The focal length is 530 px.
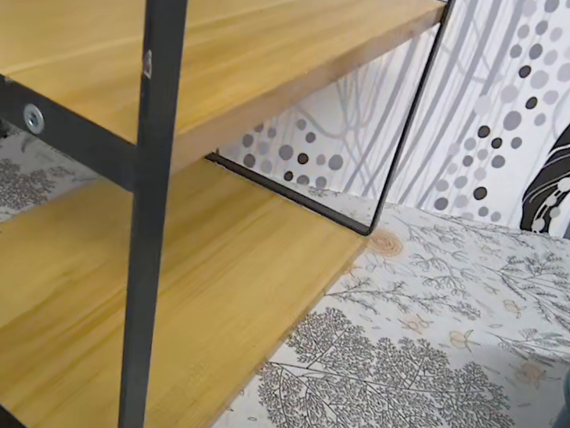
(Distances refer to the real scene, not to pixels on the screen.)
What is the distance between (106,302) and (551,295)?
13.32 inches

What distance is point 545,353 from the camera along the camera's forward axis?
378 millimetres

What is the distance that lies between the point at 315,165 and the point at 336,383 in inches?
9.81

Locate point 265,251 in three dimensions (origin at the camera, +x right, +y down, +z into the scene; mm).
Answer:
(-16, 26, 379)

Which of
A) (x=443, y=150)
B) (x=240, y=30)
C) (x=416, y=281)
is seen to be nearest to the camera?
(x=240, y=30)

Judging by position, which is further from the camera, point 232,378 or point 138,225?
point 232,378

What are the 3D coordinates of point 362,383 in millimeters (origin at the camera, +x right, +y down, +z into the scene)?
(44, 94, 317)

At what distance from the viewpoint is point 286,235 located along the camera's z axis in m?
0.403

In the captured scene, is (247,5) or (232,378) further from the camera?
(232,378)

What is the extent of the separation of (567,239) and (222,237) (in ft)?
1.070

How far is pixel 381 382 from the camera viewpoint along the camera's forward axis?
320 mm

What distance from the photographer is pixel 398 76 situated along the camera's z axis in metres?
0.482

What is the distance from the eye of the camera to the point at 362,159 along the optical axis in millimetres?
516

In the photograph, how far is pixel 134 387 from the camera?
0.159 m

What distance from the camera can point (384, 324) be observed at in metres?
0.363

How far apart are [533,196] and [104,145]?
48.4 cm

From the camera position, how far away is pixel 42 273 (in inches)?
12.14

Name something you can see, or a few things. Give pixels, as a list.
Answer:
- shelf (194, 22)
